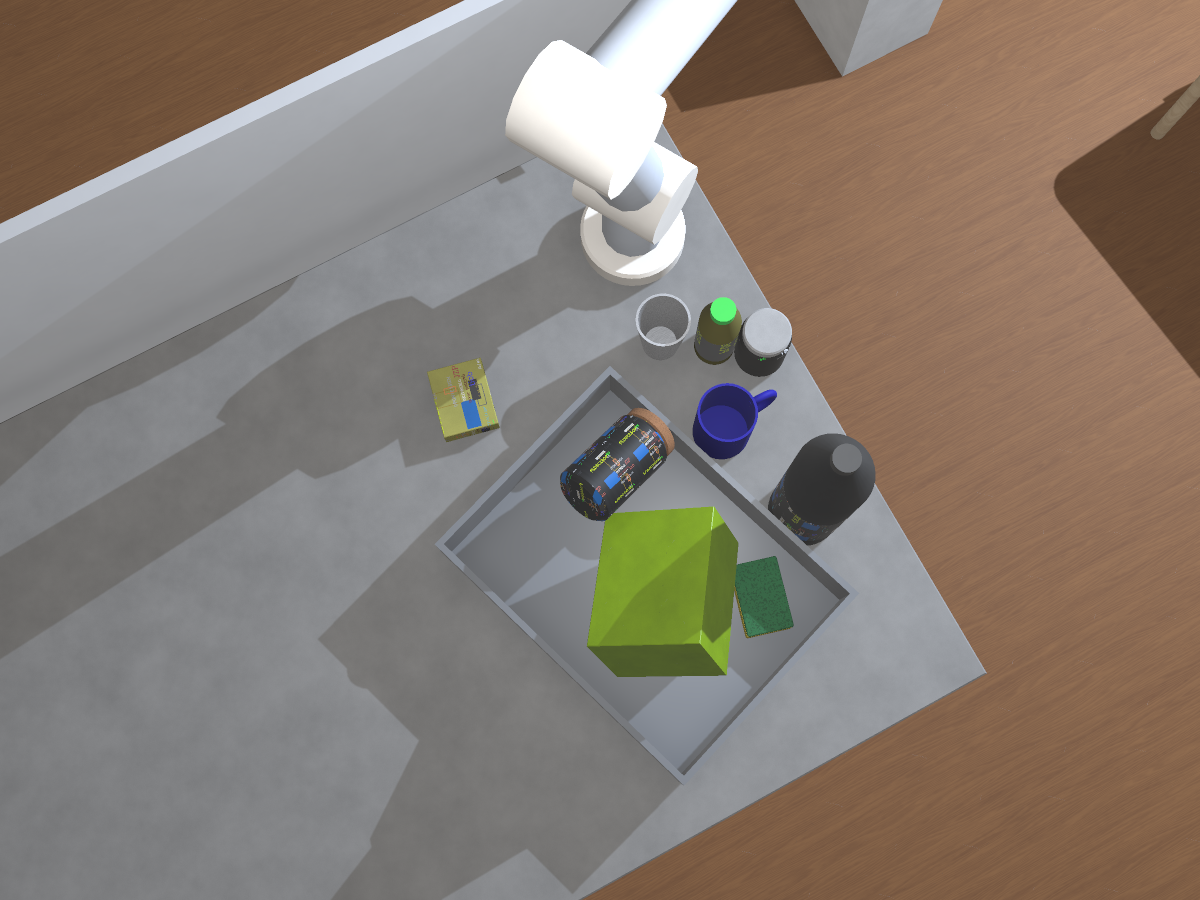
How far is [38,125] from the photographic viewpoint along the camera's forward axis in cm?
279.3

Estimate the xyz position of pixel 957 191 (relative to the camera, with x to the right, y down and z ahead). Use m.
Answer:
(0.737, -0.533, 2.747)

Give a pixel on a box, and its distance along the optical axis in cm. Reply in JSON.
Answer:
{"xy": [664, 593], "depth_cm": 147.8}

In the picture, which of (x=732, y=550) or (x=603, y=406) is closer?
(x=732, y=550)

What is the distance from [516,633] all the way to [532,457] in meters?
0.215

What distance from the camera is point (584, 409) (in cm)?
164.4

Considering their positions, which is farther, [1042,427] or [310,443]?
[1042,427]

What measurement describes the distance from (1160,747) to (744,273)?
4.630 ft

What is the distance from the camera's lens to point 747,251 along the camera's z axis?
272.2 centimetres

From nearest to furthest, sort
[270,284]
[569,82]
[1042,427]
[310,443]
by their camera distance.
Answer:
[569,82]
[310,443]
[270,284]
[1042,427]

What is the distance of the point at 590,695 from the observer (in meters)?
1.552

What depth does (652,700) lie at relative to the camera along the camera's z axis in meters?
1.598

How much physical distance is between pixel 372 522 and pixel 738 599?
1.507ft

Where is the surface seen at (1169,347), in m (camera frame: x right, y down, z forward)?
(1.142, -0.205, 2.672)

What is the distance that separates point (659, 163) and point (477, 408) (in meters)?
0.387

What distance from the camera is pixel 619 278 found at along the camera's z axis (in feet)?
5.541

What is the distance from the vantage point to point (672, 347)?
63.68 inches

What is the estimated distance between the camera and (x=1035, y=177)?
108.35 inches
